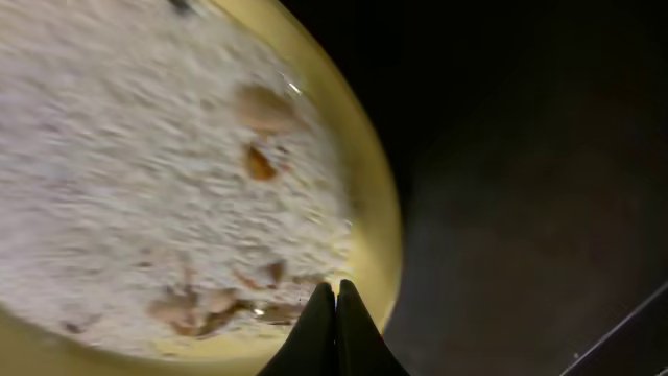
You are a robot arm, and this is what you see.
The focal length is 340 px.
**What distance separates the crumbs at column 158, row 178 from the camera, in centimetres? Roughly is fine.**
About 11 cm.

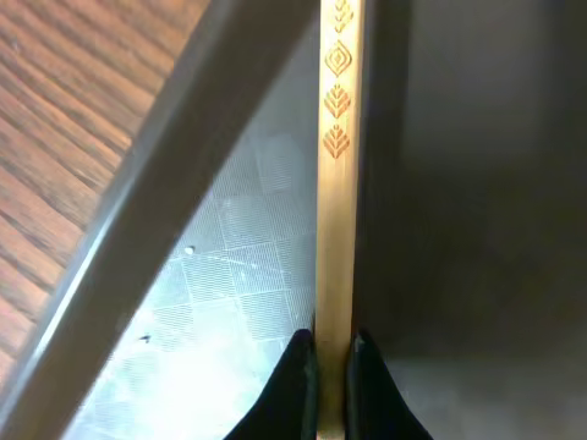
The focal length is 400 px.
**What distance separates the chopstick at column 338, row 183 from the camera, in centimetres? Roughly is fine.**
About 8 cm.

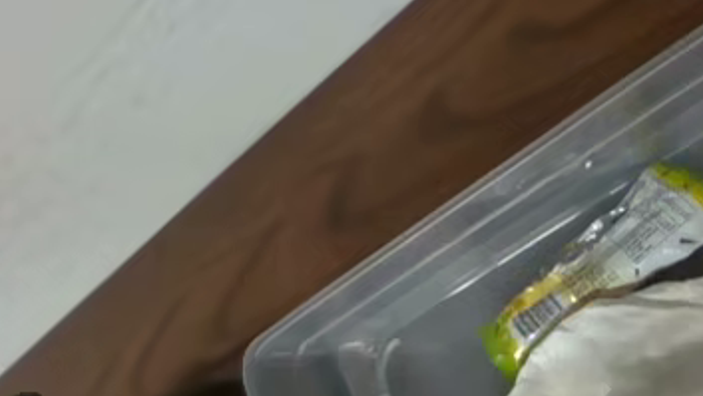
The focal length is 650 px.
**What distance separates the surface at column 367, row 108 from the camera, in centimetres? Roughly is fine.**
About 44 cm.

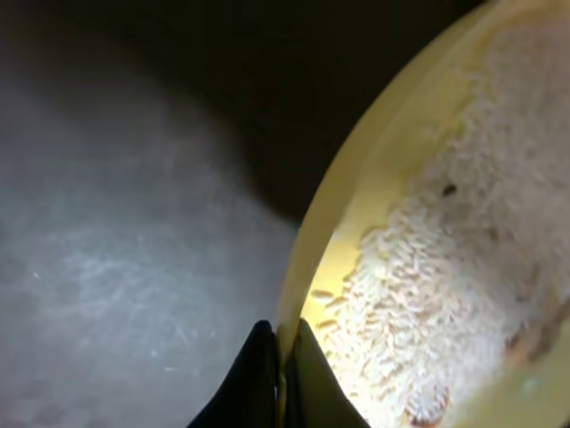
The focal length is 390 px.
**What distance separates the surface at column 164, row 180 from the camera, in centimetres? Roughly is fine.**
About 17 cm.

